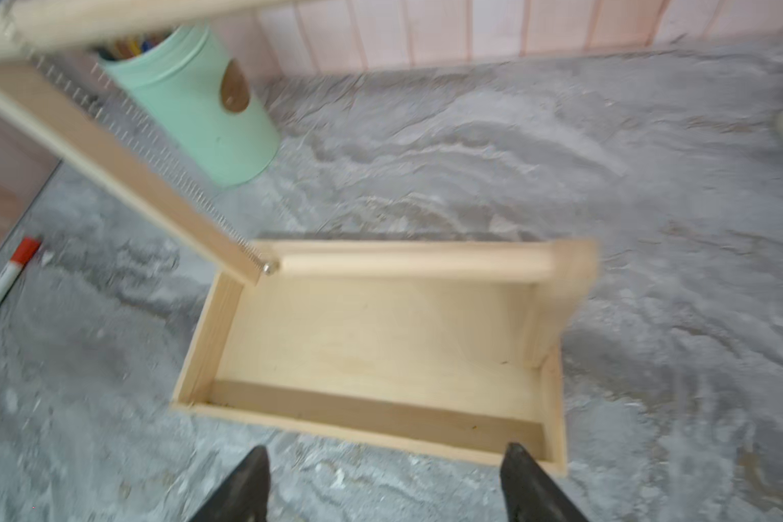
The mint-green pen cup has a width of 0.10m.
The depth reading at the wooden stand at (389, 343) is 0.30m.
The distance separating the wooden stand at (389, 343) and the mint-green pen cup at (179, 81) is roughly 0.30m.
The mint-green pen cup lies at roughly 0.32m from the camera.
